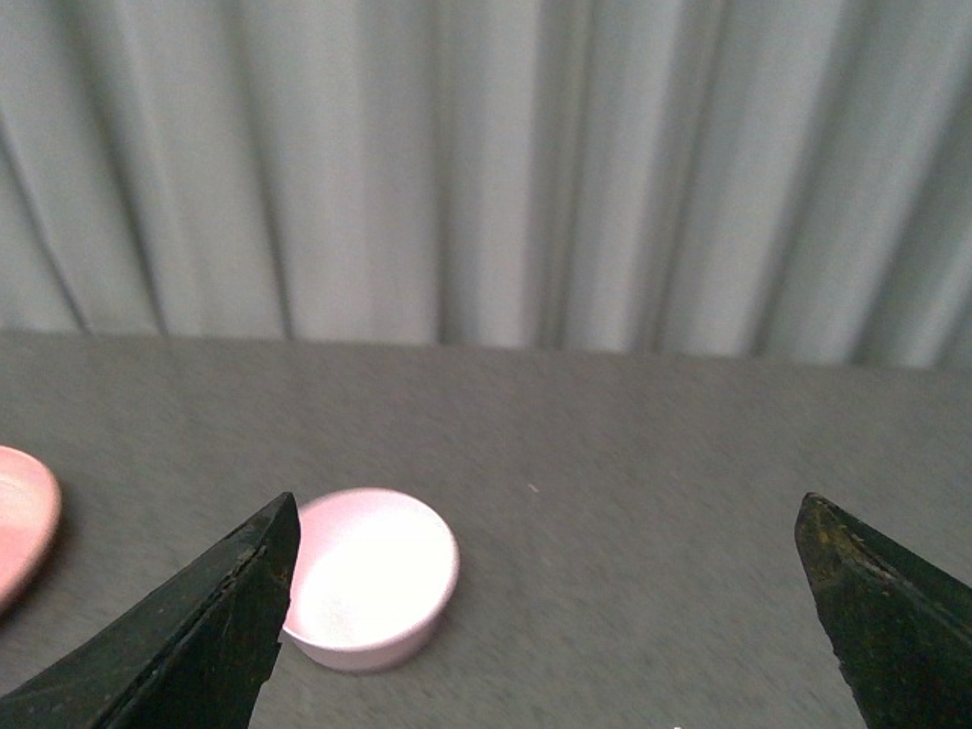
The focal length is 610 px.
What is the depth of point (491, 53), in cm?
55.2
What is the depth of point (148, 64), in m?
0.520
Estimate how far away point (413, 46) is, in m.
0.540
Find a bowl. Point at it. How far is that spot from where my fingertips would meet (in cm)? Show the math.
Where the fingertips would meet: at (534, 507), depth: about 10.0 cm
Bowl: at (375, 570), depth: about 43.2 cm
Ahead = object depth - fingertip depth = 43.2 - 10.0 = 33.2 cm
Right of the fingertips: about -8.7 cm
Down from the fingertips: about 11.9 cm
Straight-line distance = sqrt(ahead^2 + right^2 + down^2) = sqrt(33.2^2 + (-8.7)^2 + 11.9^2) = 36.3 cm
